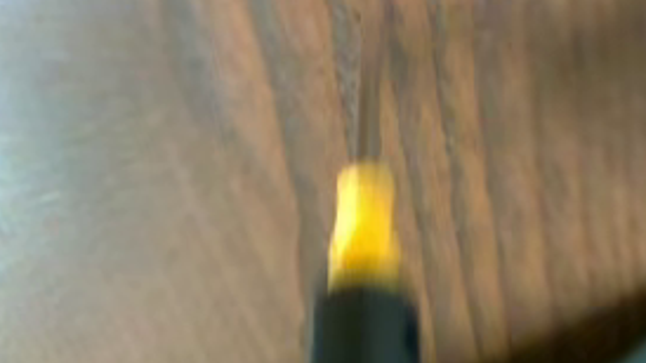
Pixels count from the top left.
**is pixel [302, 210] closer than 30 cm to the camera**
Yes

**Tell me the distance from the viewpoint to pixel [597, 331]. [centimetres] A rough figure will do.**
21 cm

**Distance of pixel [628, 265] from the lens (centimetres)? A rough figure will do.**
20 cm

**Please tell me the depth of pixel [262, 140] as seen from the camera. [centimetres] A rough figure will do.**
19 cm

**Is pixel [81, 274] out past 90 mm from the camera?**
Yes

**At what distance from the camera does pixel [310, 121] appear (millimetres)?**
188 mm

